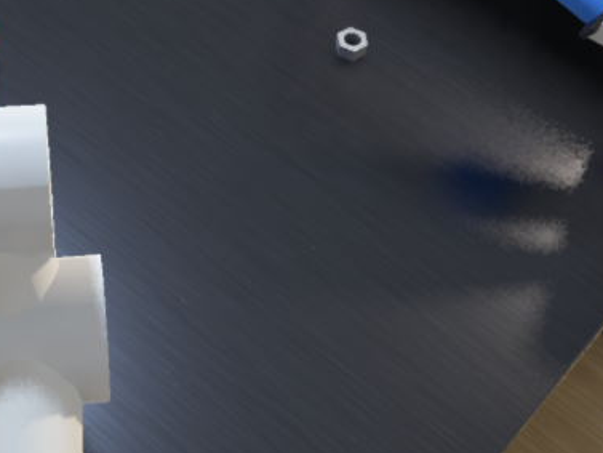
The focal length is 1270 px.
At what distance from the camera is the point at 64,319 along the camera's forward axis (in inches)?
21.90

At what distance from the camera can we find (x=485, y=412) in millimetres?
993

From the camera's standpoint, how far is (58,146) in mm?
1083

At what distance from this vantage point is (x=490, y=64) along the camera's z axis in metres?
1.191

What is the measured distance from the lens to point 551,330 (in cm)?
104.0

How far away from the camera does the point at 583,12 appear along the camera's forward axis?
1.033 meters

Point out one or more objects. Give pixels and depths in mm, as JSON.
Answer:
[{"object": "nut", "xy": [354, 39], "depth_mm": 1182}]
